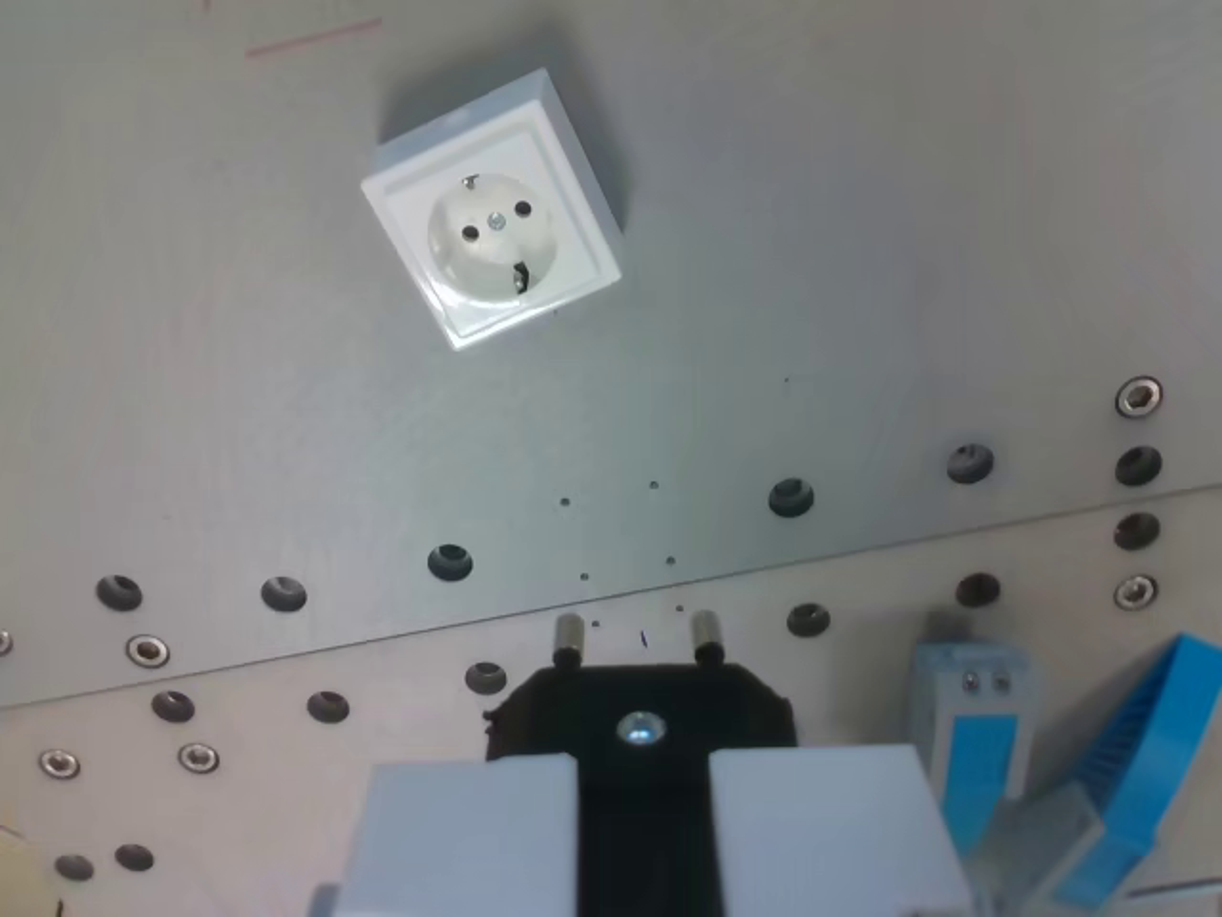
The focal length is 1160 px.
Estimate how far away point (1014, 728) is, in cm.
46.5
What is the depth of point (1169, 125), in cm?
39.6
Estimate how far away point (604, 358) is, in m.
0.43
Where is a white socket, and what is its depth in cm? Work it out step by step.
Location: (489, 205)
Edge pixels: (447, 116), (542, 312)
Size in pixels = sqrt((542 - 447)**2 + (312 - 116)**2) = 218 px
Actual size ~ 6.9 cm
Depth = focal length * actual size / size in pixels = 1160 * 6.9 / 218 = 36.7 cm
